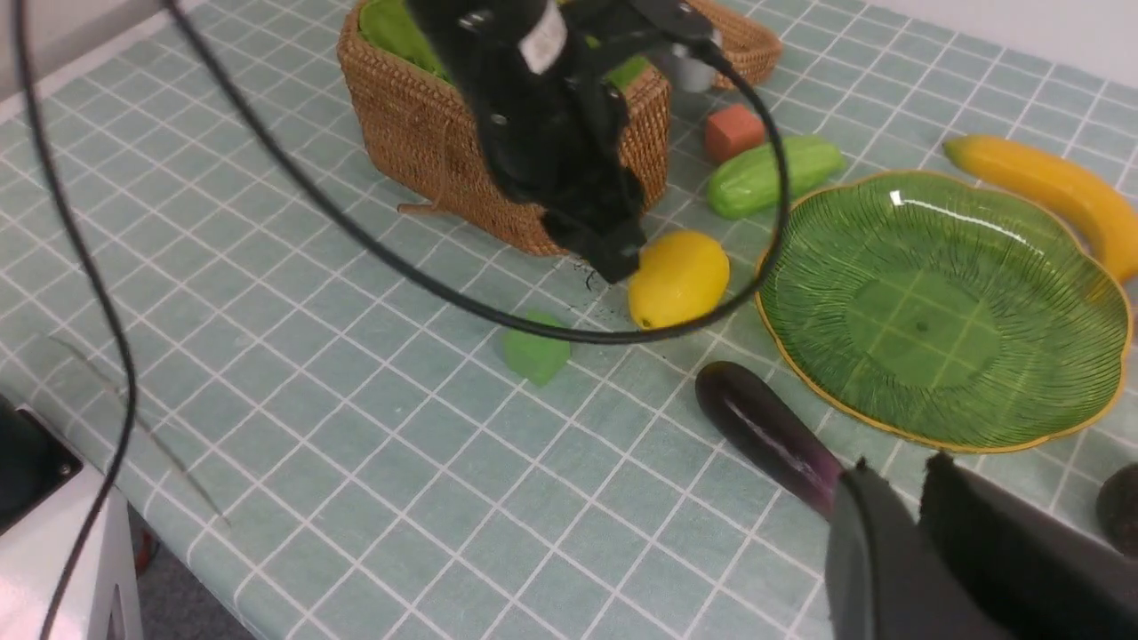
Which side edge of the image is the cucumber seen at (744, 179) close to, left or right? right
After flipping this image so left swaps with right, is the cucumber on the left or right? left
